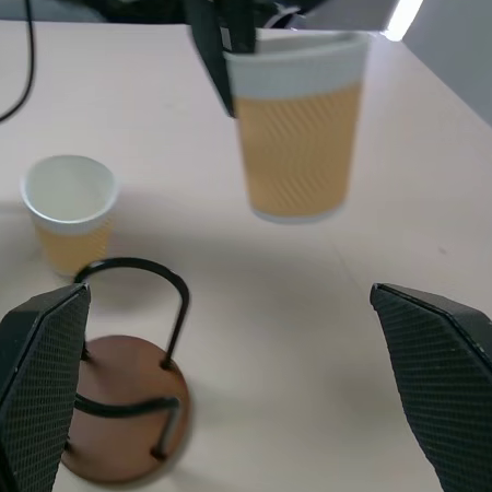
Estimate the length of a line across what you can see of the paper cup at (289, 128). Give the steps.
Physical size ≈ 5.7 cm
Endpoints: (239, 137), (356, 118)
Size in the image = √((356 − 239)² + (137 − 118)²) = 119 px
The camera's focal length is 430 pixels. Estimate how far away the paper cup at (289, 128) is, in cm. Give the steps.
Distance from the camera = focal length × physical size ÷ size in the image = 430 × 5.7 ÷ 119 = 20.6 cm
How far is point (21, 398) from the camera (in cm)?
6.5
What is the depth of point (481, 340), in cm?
7.1
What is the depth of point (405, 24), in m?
0.89
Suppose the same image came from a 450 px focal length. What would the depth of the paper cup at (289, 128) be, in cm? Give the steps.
Distance from the camera = focal length × physical size ÷ size in the image = 450 × 5.7 ÷ 119 = 21.6 cm
